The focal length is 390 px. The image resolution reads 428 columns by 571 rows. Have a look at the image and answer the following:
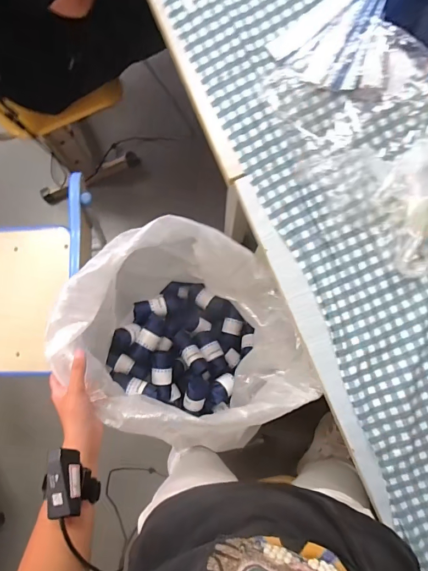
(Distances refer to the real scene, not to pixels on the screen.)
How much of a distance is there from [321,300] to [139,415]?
326mm

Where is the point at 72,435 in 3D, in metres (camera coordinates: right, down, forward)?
(-0.173, 0.184, 0.429)

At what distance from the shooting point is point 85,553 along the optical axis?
1.217ft

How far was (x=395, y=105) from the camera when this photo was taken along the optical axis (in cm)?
65.2

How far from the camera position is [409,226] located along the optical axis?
600mm

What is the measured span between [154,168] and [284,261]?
3.126 feet

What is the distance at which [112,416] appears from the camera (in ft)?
1.584

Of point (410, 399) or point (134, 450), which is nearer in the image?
point (410, 399)

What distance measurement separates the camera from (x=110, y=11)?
0.929 m

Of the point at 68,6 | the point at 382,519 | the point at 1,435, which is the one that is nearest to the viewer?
the point at 382,519

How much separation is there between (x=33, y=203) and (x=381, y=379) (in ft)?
6.516

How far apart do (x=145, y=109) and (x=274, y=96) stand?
856 millimetres

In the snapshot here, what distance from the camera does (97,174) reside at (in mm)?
1372

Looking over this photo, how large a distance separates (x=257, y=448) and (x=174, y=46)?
108.7 cm

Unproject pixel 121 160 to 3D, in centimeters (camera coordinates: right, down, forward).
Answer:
(-33.6, -41.6, 140.7)

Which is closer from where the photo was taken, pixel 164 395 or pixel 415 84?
pixel 415 84

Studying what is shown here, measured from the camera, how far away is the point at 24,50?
2.937 feet

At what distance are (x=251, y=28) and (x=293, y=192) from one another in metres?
0.263

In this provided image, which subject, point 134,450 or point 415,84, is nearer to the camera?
point 415,84

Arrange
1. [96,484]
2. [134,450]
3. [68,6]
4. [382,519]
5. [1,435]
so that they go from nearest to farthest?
[96,484]
[382,519]
[68,6]
[134,450]
[1,435]

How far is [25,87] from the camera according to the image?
3.111 feet

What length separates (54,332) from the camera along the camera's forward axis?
19.62 inches

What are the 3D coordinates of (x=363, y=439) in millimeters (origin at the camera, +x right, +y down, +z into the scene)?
(226, 241, 589)
